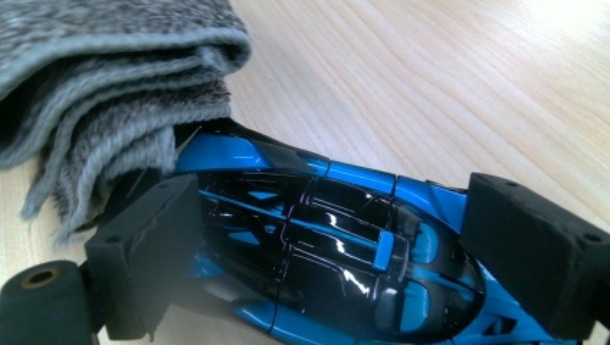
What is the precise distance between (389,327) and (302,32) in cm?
16.8

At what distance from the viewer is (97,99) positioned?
9.4 centimetres

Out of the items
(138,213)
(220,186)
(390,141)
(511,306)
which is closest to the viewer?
(138,213)

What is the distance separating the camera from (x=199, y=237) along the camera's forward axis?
8.6 centimetres

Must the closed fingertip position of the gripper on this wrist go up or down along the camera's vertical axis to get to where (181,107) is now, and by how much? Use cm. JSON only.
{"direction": "up", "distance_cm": 2.8}

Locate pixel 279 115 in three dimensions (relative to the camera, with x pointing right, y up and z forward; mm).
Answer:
(-13, 29, 160)

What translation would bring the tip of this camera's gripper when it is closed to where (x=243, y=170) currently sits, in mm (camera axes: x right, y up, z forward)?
(-31, 7, 1)

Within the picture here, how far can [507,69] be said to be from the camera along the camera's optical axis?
16.5 centimetres

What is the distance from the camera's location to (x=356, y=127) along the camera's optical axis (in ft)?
0.503

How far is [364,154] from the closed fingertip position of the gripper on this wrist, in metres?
0.041

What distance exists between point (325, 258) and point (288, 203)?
22 mm

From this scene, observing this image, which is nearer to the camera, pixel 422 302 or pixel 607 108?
pixel 422 302

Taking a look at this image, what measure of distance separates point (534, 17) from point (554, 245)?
7.22 inches

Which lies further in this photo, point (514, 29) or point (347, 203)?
point (514, 29)

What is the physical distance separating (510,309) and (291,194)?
0.236 feet

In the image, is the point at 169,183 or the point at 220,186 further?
the point at 220,186

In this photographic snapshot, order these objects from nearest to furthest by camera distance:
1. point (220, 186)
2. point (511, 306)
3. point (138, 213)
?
point (138, 213) → point (511, 306) → point (220, 186)

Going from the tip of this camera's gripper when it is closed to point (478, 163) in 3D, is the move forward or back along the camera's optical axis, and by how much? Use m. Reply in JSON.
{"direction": "forward", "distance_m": 0.027}

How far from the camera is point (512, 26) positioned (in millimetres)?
181

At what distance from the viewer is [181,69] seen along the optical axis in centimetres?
9.8

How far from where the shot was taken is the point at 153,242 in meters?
0.065

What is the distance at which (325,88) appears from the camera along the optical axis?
0.167 metres

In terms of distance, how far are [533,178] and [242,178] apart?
122mm

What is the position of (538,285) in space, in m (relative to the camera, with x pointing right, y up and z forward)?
(0.049, -0.024, 0.065)

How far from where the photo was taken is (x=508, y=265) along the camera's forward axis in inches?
2.89

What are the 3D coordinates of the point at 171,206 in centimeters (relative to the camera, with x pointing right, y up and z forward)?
(-3.1, -0.8, 7.2)

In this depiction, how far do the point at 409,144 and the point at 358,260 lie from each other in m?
0.074
